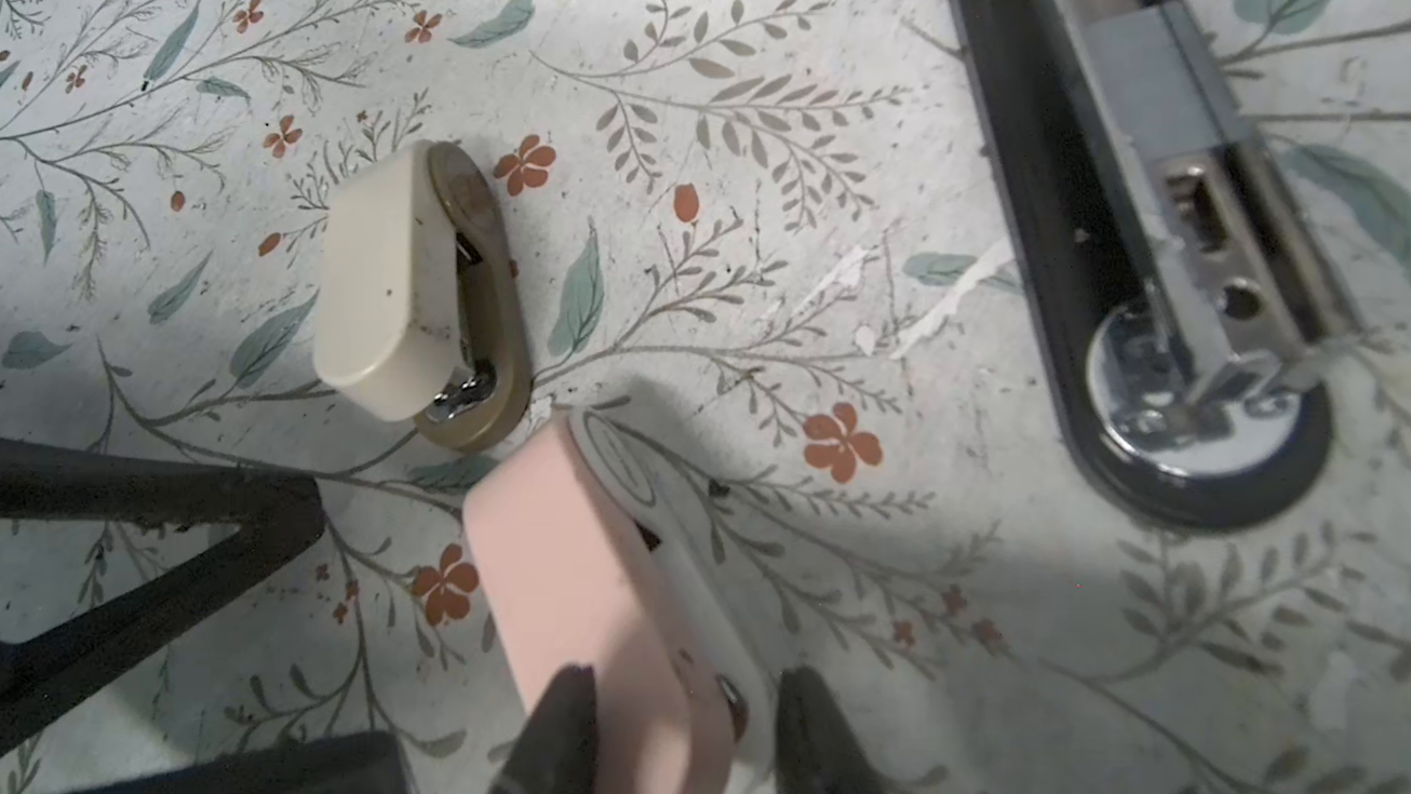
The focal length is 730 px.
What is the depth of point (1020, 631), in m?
0.118
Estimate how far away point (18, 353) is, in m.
0.234
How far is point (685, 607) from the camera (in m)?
0.115
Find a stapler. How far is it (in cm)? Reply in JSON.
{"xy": [421, 331], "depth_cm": 13.4}
